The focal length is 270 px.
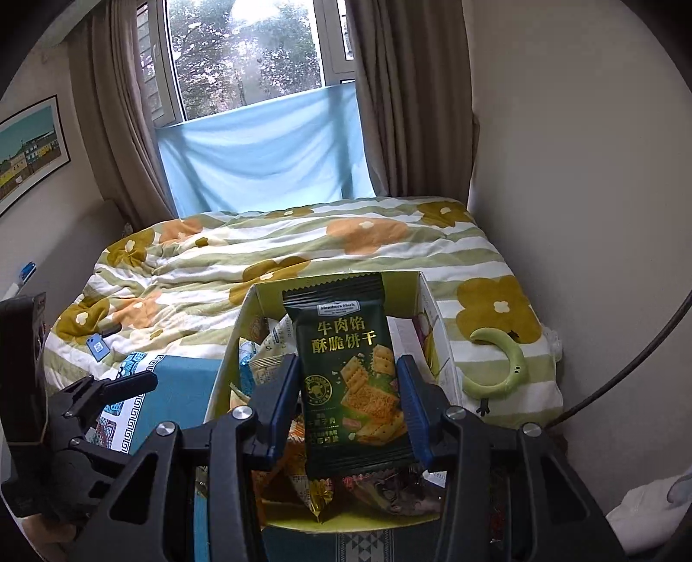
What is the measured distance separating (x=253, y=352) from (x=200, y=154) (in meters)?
1.44

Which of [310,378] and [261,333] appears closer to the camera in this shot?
[310,378]

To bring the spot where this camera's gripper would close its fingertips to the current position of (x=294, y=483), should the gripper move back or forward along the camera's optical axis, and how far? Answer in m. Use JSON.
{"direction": "forward", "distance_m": 0.061}

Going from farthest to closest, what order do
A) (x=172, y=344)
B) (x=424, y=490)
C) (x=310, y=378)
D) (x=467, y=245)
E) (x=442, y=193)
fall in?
(x=442, y=193) > (x=467, y=245) > (x=172, y=344) > (x=424, y=490) > (x=310, y=378)

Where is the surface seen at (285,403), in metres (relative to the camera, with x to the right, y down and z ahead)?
(-0.022, 0.039, 0.087)

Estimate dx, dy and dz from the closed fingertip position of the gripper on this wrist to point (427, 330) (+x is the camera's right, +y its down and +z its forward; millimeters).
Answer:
(102, 11, 192)

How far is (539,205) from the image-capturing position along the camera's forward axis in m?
0.67

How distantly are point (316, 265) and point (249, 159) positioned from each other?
2.832ft

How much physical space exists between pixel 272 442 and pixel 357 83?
1.25 metres

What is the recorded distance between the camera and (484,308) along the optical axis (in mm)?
628

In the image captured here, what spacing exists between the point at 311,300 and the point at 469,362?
52.7 centimetres

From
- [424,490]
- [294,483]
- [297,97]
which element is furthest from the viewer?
[297,97]

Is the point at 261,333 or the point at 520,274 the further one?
the point at 520,274

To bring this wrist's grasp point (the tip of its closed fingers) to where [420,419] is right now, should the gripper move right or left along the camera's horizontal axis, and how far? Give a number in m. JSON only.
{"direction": "right", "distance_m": 0.023}

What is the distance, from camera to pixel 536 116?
53.8 cm

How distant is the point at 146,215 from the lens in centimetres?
118.4

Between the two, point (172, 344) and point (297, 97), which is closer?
point (172, 344)

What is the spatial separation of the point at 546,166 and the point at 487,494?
91.9 centimetres

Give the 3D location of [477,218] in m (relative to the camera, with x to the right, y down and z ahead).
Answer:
(0.671, -0.380, 1.195)

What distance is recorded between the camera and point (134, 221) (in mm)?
1190

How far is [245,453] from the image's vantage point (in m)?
0.06

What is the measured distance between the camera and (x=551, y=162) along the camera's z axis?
21.57 inches

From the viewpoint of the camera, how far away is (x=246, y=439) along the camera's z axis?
68 millimetres

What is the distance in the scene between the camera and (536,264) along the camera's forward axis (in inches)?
28.95

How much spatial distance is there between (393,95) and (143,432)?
4.524ft

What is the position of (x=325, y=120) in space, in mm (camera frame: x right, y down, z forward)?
(-103, -877, 1132)

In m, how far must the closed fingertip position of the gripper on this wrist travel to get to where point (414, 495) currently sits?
0.12
